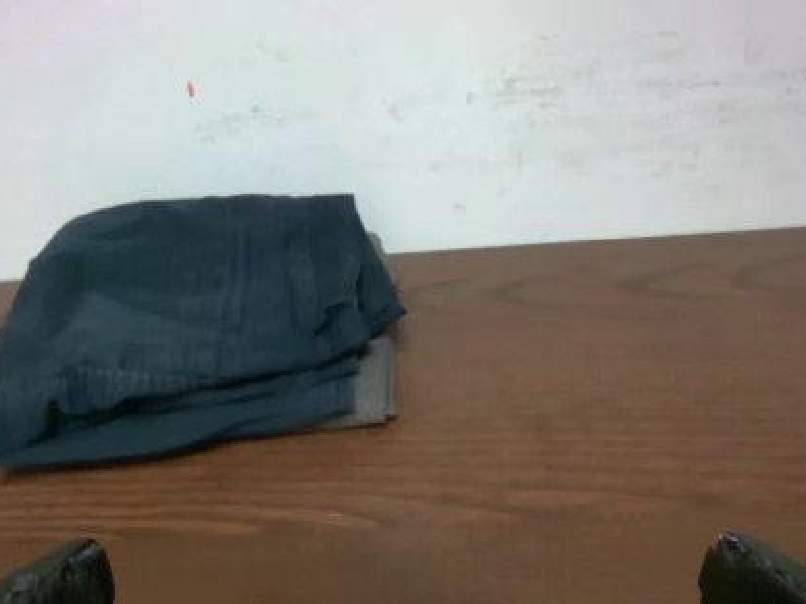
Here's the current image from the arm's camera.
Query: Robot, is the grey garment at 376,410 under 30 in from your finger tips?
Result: yes
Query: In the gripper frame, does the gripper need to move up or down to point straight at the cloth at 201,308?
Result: down
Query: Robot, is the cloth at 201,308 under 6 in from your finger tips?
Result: no
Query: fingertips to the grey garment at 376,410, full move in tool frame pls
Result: left by 0.8 in, then down by 5.2 in, then forward by 10.1 in
